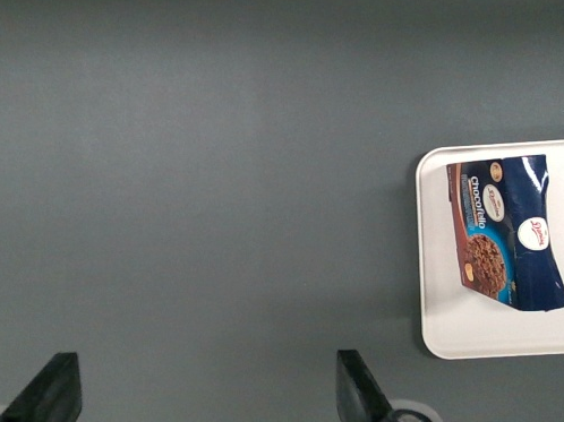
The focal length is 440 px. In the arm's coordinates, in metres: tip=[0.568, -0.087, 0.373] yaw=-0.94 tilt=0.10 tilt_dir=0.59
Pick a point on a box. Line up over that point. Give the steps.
Box: at (509, 231)
Spot straight below the gripper: (223, 236)
Error right in the image: about 0.229 m
Error up in the image: about 0.021 m
Image right, in the arm's axes = (cos(yaw), sin(yaw)) = (cos(-0.94), sin(-0.94)) = (0.590, -0.808)
Image up, in the arm's axes = (-sin(yaw), cos(yaw)) = (0.808, 0.590)
Move = error right * image right + error up * image up = 0.229 * (0.590, -0.808) + 0.021 * (0.808, 0.590) = (0.152, -0.173) m
Target = tip + move = (0.568, -0.087) + (0.152, -0.173) = (0.720, -0.260) m
Length of the move = sqrt(0.152^2 + (-0.173)^2) = 0.230 m
Lined up already (within 0.02 m)? 0.230 >= 0.02, so no
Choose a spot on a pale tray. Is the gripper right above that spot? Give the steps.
Pale tray: at (436, 306)
Spot straight below the gripper: (223, 236)
Error right in the image: about 0.239 m
Error up in the image: about -0.081 m
Image right, in the arm's axes = (cos(yaw), sin(yaw)) = (cos(-0.94), sin(-0.94)) = (0.590, -0.808)
Image up, in the arm's axes = (-sin(yaw), cos(yaw)) = (0.808, 0.590)
Move = error right * image right + error up * image up = 0.239 * (0.590, -0.808) + (-0.081) * (0.808, 0.590) = (0.076, -0.241) m
Target = tip + move = (0.568, -0.087) + (0.076, -0.241) = (0.644, -0.328) m
Length of the move = sqrt(0.076^2 + (-0.241)^2) = 0.253 m
Lined up (within 0.02 m)? 0.253 >= 0.02, so no
